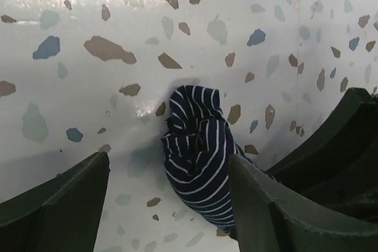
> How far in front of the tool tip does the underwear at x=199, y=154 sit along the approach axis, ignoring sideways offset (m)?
0.018 m
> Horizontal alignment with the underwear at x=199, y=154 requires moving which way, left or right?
Right
